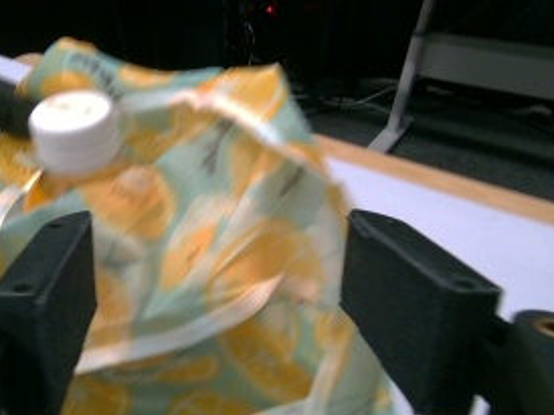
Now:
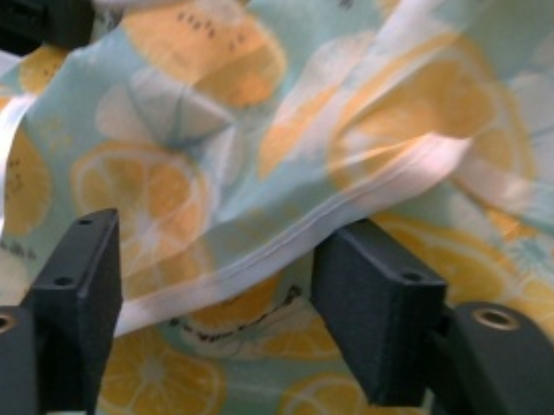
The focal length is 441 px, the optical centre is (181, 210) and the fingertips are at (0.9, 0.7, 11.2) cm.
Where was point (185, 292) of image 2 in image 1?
[107, 352]
